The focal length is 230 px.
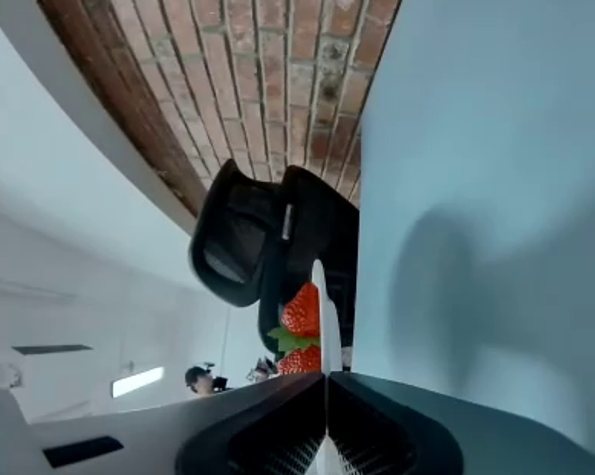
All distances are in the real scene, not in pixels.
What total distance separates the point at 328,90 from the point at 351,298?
18.79 inches

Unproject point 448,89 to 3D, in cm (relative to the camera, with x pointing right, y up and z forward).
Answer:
(12.7, 13.4, 16.0)

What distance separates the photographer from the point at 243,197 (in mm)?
460

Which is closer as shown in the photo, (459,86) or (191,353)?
(459,86)

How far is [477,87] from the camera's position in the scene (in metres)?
0.122

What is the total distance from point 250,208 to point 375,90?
0.337 m

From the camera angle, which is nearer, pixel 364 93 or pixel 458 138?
pixel 458 138

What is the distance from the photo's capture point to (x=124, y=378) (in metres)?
2.298

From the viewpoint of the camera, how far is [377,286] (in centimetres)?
30.0

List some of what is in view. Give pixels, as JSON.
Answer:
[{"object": "plate", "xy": [326, 306]}]

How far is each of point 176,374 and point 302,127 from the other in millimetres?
4813

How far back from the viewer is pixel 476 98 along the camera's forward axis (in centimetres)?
12.5

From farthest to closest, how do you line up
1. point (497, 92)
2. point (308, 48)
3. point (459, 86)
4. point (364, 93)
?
1. point (364, 93)
2. point (308, 48)
3. point (459, 86)
4. point (497, 92)

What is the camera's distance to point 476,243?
121 mm

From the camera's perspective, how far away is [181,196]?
102.6 centimetres

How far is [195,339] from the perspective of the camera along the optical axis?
156.54 inches

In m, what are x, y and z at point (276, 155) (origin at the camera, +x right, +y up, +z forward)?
(-0.069, 0.256, 0.706)

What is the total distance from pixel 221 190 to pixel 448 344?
1.446 feet
